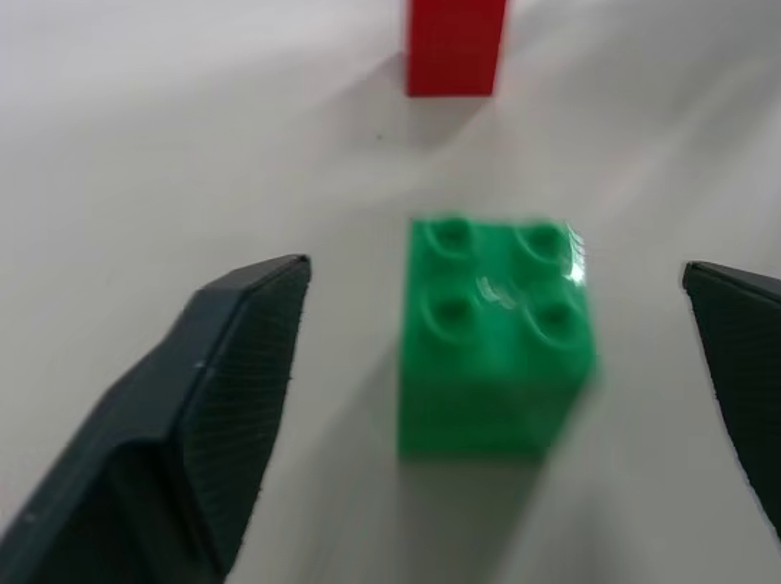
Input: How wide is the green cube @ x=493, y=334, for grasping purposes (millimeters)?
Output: Approximately 31 millimeters.
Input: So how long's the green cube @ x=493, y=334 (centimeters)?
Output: Approximately 4.6 centimeters.
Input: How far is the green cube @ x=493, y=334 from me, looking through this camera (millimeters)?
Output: Depth: 92 millimeters.
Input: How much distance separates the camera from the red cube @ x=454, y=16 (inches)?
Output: I'd estimate 7.0 inches.
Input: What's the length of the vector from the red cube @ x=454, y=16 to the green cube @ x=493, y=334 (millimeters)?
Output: Somewhere around 122 millimeters.
